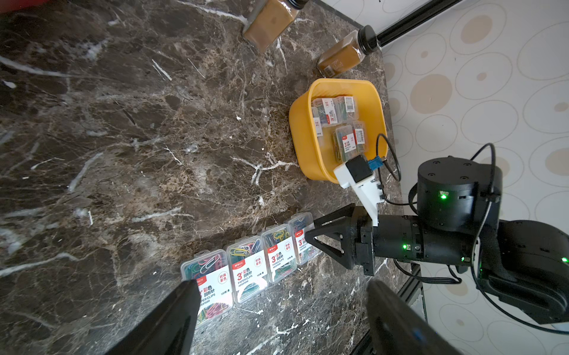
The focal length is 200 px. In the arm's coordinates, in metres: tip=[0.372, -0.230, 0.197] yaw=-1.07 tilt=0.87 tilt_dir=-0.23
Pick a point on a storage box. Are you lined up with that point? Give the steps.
Storage box: pixel (303, 132)
Where the gripper would land, going straight down: (185, 240)
Gap right in the image ≈ 0.157 m
Gap up in the image ≈ 0.149 m
Image right, in the arm's axes = (cos(yaw), sin(yaw)) = (cos(-1.07), sin(-1.07)) = (0.480, -0.877)
Image up, in the arm's axes = (-sin(yaw), cos(yaw)) = (0.877, 0.480)
Move = gap right × image right + gap up × image up = 0.157 × (0.480, -0.877) + 0.149 × (0.877, 0.480) = (0.206, -0.066) m
New position = tip + move = (0.372, -0.230) + (0.206, -0.066) = (0.578, -0.296) m
Length of the move = √(0.206² + (-0.066)²) = 0.216 m
Lined up (within 0.02 m)? 0.216 ≥ 0.02, so no
